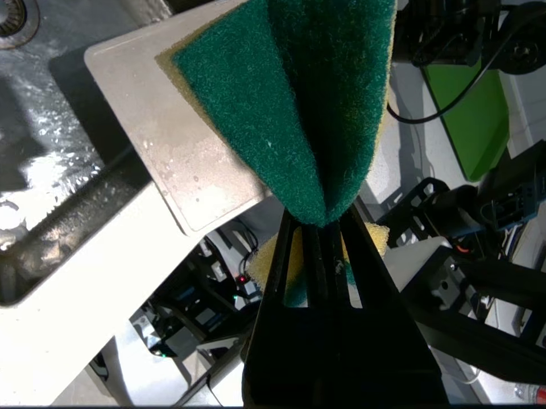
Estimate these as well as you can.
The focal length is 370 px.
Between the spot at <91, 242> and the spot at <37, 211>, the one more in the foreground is the spot at <91, 242>.
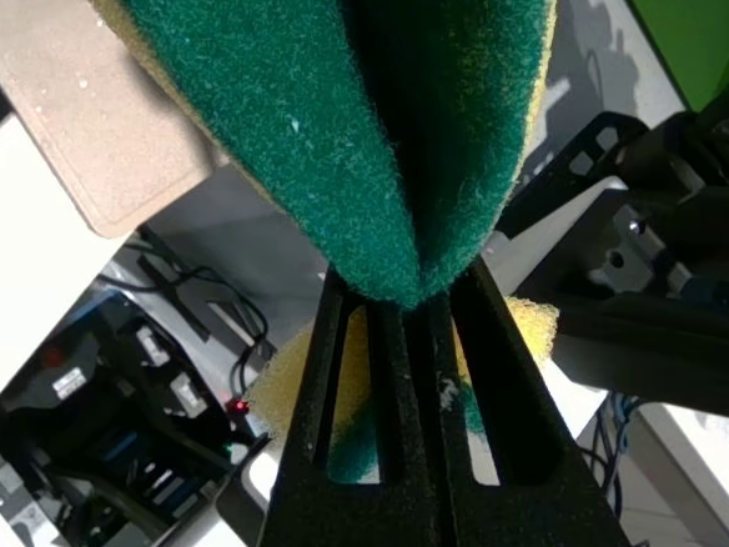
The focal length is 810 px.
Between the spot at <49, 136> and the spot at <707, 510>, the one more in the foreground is the spot at <49, 136>.
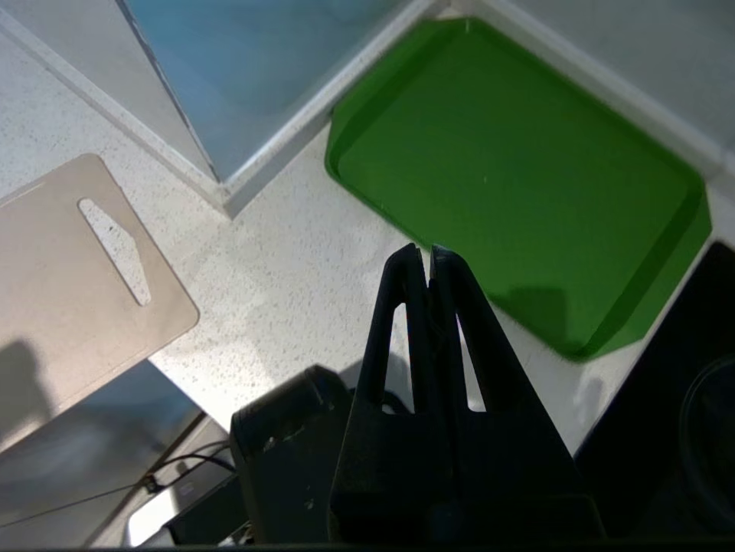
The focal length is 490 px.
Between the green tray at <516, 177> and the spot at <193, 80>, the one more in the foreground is the spot at <193, 80>.
